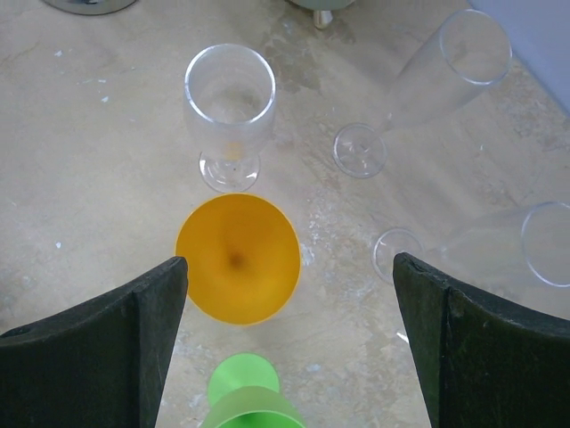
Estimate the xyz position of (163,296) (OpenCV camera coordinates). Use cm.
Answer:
(-4.4, 2.7, 12.1)

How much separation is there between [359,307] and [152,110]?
325 mm

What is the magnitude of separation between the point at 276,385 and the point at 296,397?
0.084 ft

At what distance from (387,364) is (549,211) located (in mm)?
252

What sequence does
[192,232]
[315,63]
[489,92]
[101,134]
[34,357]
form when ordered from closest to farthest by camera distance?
[34,357], [192,232], [101,134], [315,63], [489,92]

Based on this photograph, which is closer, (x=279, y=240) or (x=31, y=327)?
(x=31, y=327)

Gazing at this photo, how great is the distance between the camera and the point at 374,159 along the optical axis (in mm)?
432

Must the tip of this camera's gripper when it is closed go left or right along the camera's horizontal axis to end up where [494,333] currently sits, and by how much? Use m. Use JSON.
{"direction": "right", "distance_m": 0.045}

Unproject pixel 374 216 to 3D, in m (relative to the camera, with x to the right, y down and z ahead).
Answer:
(0.101, -0.003, 0.422)

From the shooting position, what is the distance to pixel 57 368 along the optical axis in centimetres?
6.6

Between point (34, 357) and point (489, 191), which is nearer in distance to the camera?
point (34, 357)

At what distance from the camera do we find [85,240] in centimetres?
36.1

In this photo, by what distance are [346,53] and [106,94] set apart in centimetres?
29.2

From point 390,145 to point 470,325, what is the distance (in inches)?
15.06

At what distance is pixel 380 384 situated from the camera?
1.292 feet

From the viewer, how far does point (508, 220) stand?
0.23 metres

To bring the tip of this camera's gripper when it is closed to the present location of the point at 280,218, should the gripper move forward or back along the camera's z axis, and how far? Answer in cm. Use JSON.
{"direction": "forward", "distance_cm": 8.9}

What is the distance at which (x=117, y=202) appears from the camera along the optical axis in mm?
372

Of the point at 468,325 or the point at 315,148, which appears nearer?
the point at 468,325

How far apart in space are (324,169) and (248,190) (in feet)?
0.31

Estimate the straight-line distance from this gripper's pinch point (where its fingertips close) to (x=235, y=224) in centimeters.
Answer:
13.6

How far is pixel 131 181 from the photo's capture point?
0.38 m

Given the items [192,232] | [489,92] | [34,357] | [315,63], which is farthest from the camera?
[489,92]

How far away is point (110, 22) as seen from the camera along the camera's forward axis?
15.67 inches

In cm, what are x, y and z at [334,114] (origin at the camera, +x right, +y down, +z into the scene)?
(5.4, -12.8, 43.1)

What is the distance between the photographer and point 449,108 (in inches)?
10.31

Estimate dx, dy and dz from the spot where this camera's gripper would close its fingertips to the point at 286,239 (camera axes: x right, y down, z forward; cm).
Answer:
(-0.2, -0.1, 9.9)
